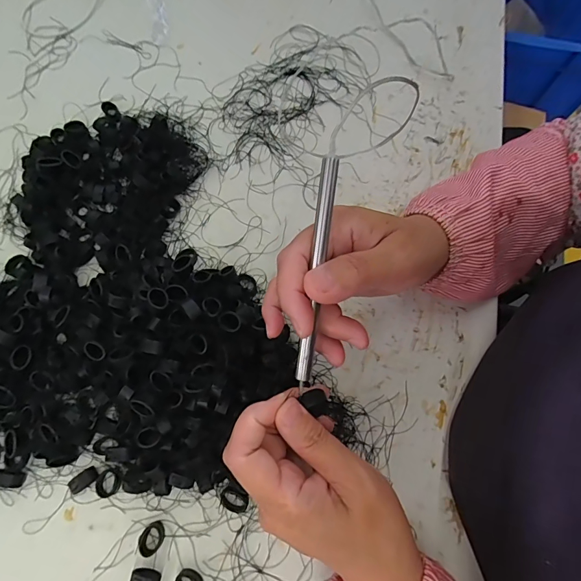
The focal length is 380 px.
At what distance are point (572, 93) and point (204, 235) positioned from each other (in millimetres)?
942

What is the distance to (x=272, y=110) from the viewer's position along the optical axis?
40.1 centimetres

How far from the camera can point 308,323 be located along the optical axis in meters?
0.20

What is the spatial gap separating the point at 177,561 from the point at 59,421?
134 mm

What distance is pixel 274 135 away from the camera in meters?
0.39

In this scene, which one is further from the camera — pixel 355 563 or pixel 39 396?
pixel 39 396

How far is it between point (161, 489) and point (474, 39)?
1.865 ft

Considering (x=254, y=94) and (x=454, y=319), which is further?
(x=254, y=94)

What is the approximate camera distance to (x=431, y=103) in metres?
0.41

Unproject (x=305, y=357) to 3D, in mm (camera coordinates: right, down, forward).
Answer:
(8, 38, 215)

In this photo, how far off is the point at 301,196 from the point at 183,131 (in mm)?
138

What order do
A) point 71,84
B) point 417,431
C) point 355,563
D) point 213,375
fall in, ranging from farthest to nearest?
point 71,84 > point 417,431 > point 213,375 > point 355,563

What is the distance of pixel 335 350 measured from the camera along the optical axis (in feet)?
0.73

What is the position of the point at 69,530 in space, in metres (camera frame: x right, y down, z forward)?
(-0.163, 0.177, 0.277)

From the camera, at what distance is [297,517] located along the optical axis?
18.7 centimetres

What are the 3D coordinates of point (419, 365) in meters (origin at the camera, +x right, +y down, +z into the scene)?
(0.110, 0.064, 0.319)

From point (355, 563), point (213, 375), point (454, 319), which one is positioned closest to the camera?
point (355, 563)

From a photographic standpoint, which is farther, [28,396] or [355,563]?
[28,396]

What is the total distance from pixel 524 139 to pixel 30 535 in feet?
1.67

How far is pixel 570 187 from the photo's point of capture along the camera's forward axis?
0.31m

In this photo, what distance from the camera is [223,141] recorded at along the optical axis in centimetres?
38.7

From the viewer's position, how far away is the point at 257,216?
36.0cm

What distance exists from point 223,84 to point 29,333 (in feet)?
1.03
